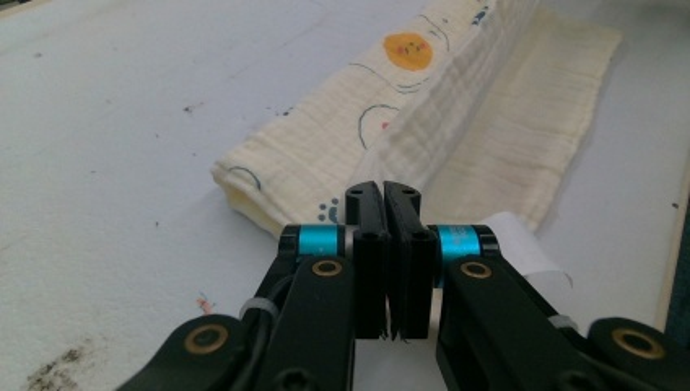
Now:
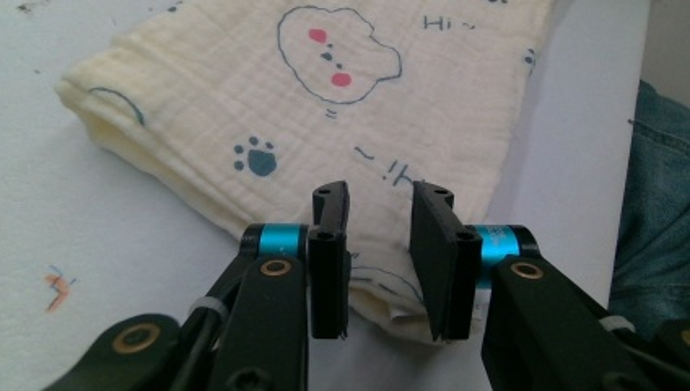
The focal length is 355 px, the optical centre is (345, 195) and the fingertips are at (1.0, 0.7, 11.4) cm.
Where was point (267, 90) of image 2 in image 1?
[349, 166]
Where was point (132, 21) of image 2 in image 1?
[256, 117]
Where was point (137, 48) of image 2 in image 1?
[261, 140]
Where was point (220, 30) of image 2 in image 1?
[317, 125]
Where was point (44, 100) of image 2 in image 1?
[194, 172]
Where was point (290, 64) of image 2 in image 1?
[367, 148]
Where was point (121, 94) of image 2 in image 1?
[248, 169]
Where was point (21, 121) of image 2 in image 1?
[181, 188]
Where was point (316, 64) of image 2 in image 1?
[385, 147]
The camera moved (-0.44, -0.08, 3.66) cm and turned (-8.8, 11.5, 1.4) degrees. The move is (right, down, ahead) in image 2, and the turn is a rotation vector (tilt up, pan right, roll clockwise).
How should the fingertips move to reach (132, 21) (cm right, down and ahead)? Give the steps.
Match in image 1: (256, 117)
Lens distortion: small
Corrected for the turn = (256, 117) rotated by (8.8, -11.5, -1.4) degrees = (165, 52)
Parallax in x = 165 − 132 = 33 px
Pixels from centre = 165 − 345 = -180 px
Depth = (focal length × move right − pixels from centre × move ahead) ÷ parallax = (355 × (-0.44) − (-180) × 3.66) ÷ 33 = (-156.2 − (-658.8)) ÷ 33 = 502.6 ÷ 33 = 15.2 cm
Right of the camera = (x − centre x) × depth ÷ focal length = (132 − 345) × 15.2 ÷ 355 = -9.1 cm
Down from the camera = (y − centre y) × depth ÷ focal length = (21 − 195) × 15.2 ÷ 355 = -7.5 cm
Offset = (right, down, depth) − fingertips = (-9.1, -7.5, 15.2) − (1.0, 0.7, 11.4) = (-10.1, -8.2, 3.8) cm
Between the fingers? no
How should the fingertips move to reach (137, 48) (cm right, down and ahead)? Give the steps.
Match in image 1: (261, 140)
Lens distortion: small
Corrected for the turn = (261, 140) rotated by (8.8, -11.5, -1.4) degrees = (174, 79)
Parallax in x = 174 − 137 = 37 px
Pixels from centre = 174 − 345 = -171 px
Depth = (focal length × move right − pixels from centre × move ahead) ÷ parallax = (355 × (-0.44) − (-171) × 3.66) ÷ 37 = (-156.2 − (-625.86)) ÷ 37 = 469.66 ÷ 37 = 12.7 cm
Right of the camera = (x − centre x) × depth ÷ focal length = (137 − 345) × 12.7 ÷ 355 = -7.4 cm
Down from the camera = (y − centre y) × depth ÷ focal length = (48 − 195) × 12.7 ÷ 355 = -5.3 cm
Offset = (right, down, depth) − fingertips = (-7.4, -5.3, 12.7) − (1.0, 0.7, 11.4) = (-8.4, -6.0, 1.3) cm
Between the fingers? no
